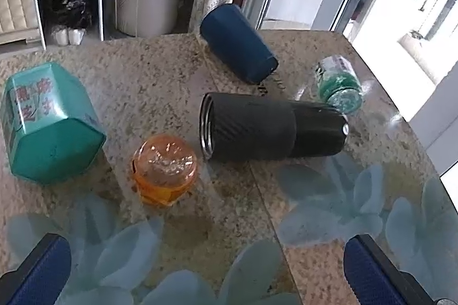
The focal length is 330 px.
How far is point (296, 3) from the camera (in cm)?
164.6
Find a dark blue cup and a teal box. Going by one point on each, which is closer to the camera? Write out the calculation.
Dark blue cup: pixel (229, 35), depth ≈ 45.7 cm
Teal box: pixel (54, 136), depth ≈ 28.6 cm
Comparison: 28.6 < 45.7
Closer to the camera: teal box
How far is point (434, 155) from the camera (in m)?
0.714
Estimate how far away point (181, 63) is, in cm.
48.5
